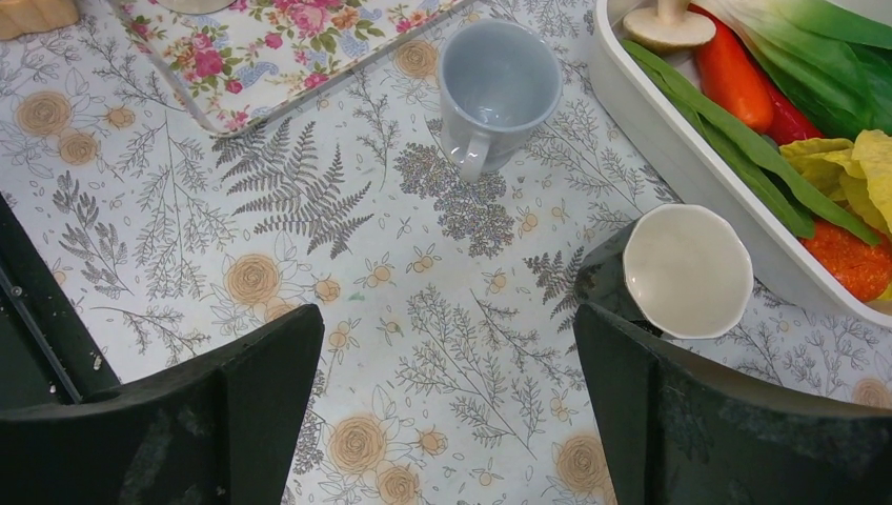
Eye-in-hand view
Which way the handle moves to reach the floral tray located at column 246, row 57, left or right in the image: left.
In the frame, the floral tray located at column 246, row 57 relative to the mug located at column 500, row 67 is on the left.
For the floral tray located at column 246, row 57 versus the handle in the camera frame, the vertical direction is up.
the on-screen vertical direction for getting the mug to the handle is down
